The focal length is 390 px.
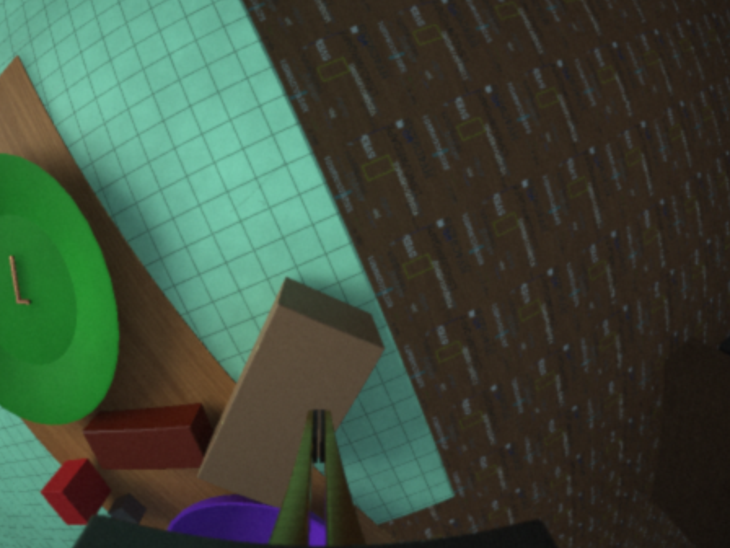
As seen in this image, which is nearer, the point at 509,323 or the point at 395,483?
the point at 395,483

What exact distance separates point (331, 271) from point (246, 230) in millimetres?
58

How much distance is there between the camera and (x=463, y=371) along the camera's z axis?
1.00 metres

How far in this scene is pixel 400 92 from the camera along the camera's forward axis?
32.16 inches

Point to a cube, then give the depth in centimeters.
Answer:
(127, 509), 25.4 centimeters

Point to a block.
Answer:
(287,382)

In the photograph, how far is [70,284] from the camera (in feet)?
0.71

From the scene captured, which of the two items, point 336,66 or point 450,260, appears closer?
point 336,66

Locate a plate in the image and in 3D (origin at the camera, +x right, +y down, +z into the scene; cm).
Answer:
(54, 271), at (-21.6, 0.4, 21.4)

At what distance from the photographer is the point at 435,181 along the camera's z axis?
2.874 ft

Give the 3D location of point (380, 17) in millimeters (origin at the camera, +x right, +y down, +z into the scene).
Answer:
(54, -586, 768)

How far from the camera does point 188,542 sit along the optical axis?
0.07 metres

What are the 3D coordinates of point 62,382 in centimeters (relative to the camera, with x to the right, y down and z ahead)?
(-22.5, 9.1, 22.8)

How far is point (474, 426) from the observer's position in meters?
1.06

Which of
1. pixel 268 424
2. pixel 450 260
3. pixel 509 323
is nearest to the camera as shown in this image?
pixel 268 424

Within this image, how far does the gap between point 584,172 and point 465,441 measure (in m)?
0.81

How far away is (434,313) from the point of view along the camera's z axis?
953 mm

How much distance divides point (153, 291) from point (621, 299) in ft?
4.03

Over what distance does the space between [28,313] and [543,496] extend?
5.128 feet

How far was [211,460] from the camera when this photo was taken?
0.20 m

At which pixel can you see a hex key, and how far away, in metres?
(15, 282), 0.208 metres
